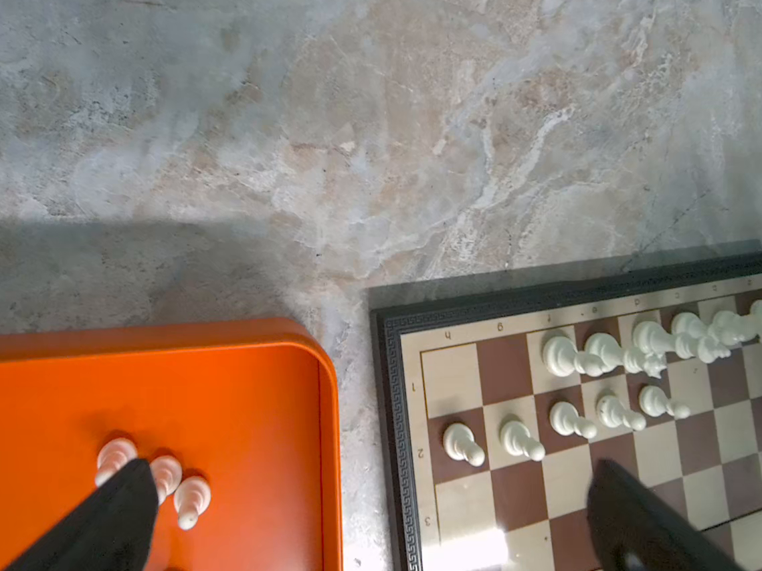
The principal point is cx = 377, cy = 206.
hey, could you tell me where the pawn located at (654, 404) is compared to the gripper's fingertips? i'd like x, y, z in mm, with the camera's axes being x right, y down, z forward. -> (163, 46, 163)
